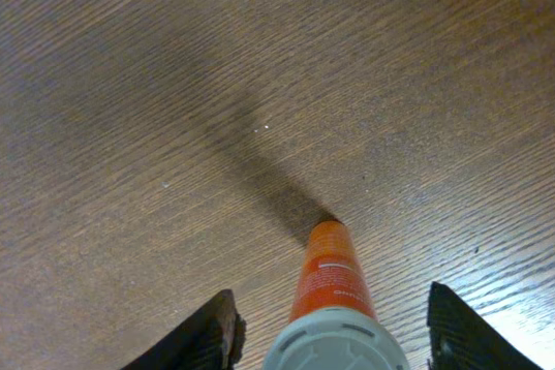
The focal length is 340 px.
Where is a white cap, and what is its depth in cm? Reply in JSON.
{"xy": [336, 340], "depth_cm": 7.2}
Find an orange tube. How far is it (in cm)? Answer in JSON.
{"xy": [332, 280], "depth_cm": 10.2}
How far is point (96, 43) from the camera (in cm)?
20.4
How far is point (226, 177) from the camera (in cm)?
20.8
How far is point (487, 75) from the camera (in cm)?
19.8
